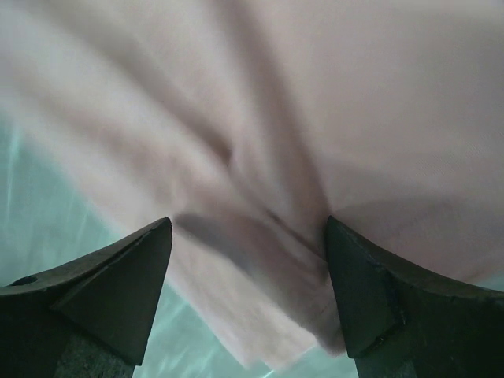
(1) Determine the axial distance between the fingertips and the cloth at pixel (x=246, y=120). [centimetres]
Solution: 3.7
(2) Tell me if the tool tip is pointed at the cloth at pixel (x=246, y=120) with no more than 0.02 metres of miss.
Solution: No
